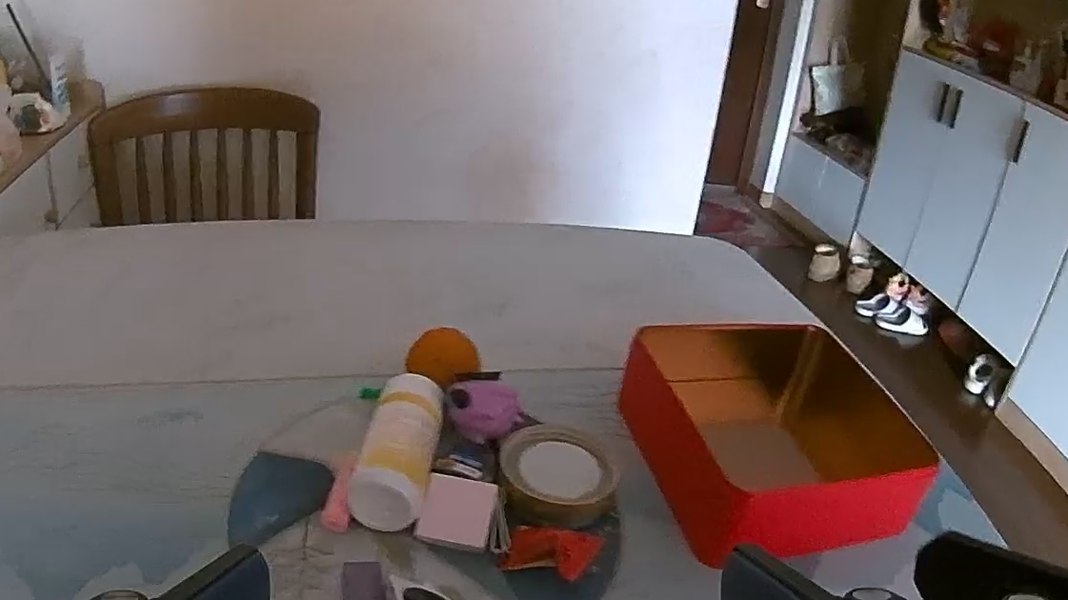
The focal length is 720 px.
Someone sharing the camera's viewpoint is told to glance toward the open red tin box at (776, 443). With 12 o'clock straight ahead, should they glance nearer 9 o'clock or 3 o'clock? -> 3 o'clock
If the white bottle at (395, 452) were pushed directly away from the tape roll, would it move to the left or right in the image? -> left
